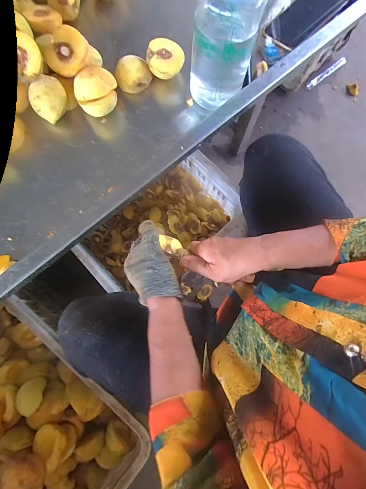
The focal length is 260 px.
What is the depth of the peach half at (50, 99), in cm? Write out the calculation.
Edge pixels: (50, 75), (50, 123)
Real size ~ 8.2 cm
Size in the image = 123 - 75 = 48 px
Distance from the camera = focal length * real size / size in the image = 260 * 8.2 / 48 = 44.4 cm
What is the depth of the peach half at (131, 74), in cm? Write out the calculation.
Edge pixels: (133, 54), (133, 94)
Real size ~ 7.1 cm
Size in the image = 94 - 54 = 40 px
Distance from the camera = focal length * real size / size in the image = 260 * 7.1 / 40 = 46.1 cm
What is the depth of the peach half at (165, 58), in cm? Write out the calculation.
Edge pixels: (164, 37), (164, 80)
Real size ~ 7.7 cm
Size in the image = 80 - 37 = 43 px
Distance from the camera = focal length * real size / size in the image = 260 * 7.7 / 43 = 46.6 cm
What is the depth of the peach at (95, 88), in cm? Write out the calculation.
Edge pixels: (95, 66), (95, 117)
Real size ~ 8.8 cm
Size in the image = 117 - 66 = 51 px
Distance from the camera = focal length * real size / size in the image = 260 * 8.8 / 51 = 44.9 cm
